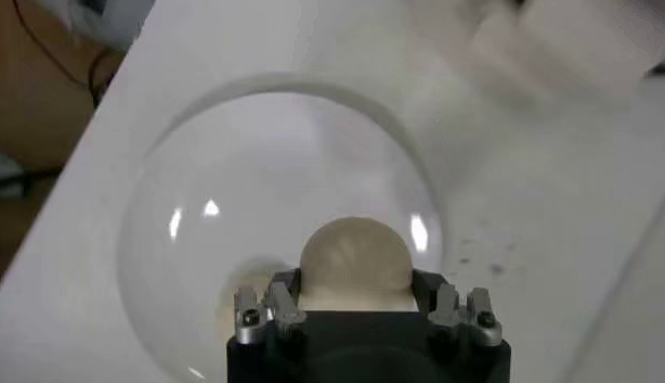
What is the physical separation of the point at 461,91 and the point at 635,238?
0.284 m

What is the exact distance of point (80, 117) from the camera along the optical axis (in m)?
1.046

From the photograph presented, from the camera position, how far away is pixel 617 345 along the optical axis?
1.384 ft

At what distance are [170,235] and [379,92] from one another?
257mm

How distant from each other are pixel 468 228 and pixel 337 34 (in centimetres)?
25.2

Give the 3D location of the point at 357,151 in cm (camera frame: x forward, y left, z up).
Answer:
(36.2, -2.6, 4.0)

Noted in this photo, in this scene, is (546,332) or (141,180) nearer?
(141,180)

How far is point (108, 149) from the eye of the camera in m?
0.348

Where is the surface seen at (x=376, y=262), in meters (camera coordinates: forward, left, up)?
(0.208, -0.026, -0.041)

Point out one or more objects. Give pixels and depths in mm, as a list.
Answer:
- plate (207,242): 366 mm

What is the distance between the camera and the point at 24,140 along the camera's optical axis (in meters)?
1.037

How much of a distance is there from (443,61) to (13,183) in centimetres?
122.4

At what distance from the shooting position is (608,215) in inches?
16.46

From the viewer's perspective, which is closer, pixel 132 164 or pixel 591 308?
pixel 132 164

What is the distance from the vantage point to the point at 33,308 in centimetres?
35.3

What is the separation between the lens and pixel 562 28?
192mm

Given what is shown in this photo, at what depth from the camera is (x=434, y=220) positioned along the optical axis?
1.201ft

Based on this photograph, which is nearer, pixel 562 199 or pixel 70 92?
pixel 562 199
